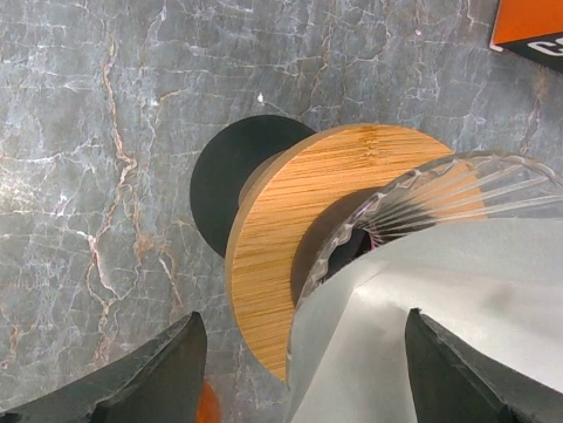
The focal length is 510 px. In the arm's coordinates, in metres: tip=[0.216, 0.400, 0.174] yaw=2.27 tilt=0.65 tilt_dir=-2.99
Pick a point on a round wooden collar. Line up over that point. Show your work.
Round wooden collar: pixel (355, 156)
Going straight down, the gripper lands at: (292, 309)
Gap right in the picture ≈ 0.026 m
Gap up in the picture ≈ 0.045 m
Picture right, in the arm's axes = (cos(yaw), sin(yaw)) = (cos(2.27), sin(2.27)) = (-0.644, 0.765)
Picture up, in the arm's axes = (-sin(yaw), cos(yaw)) = (-0.765, -0.644)
Move = gap right * picture right + gap up * picture up = 0.026 * (-0.644, 0.765) + 0.045 * (-0.765, -0.644) = (-0.051, -0.009) m
Goal = tip + move = (0.216, 0.400) + (-0.051, -0.009) = (0.165, 0.391) m
Distance to move = sqrt((-0.051)^2 + (-0.009)^2) = 0.052 m
Already lined up (within 0.02 m)? 0.052 >= 0.02, so no
